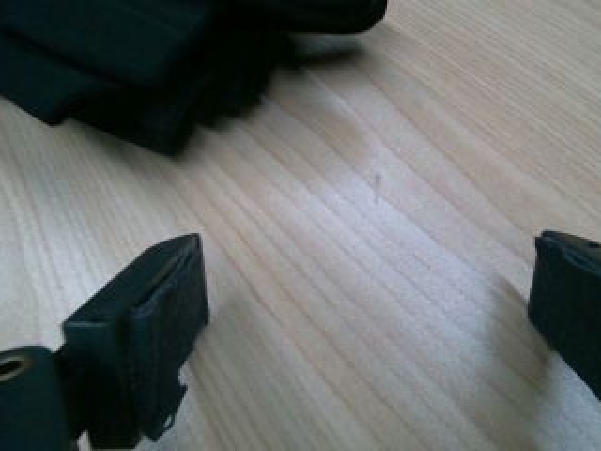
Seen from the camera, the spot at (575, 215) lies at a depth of 11.0cm.
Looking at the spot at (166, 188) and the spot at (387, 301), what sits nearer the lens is the spot at (387, 301).
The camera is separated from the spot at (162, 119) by 11.8cm.
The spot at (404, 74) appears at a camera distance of 14.1cm.
